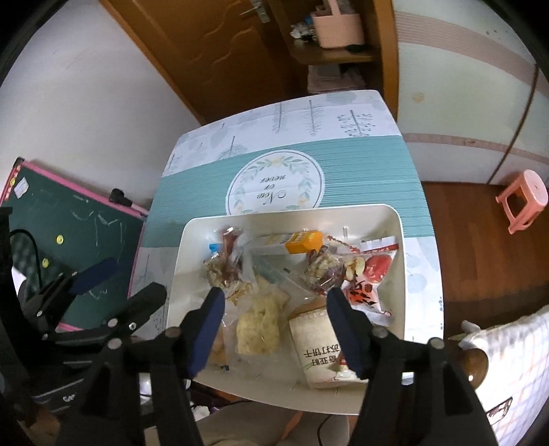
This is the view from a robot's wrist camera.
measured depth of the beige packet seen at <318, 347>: 23 centimeters
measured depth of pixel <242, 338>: 24 centimeters
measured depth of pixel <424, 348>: 6 centimeters
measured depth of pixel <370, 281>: 21 centimeters
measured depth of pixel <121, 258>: 61 centimeters
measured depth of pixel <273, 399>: 20 centimeters
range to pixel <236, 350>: 26 centimeters
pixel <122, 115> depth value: 79 centimeters
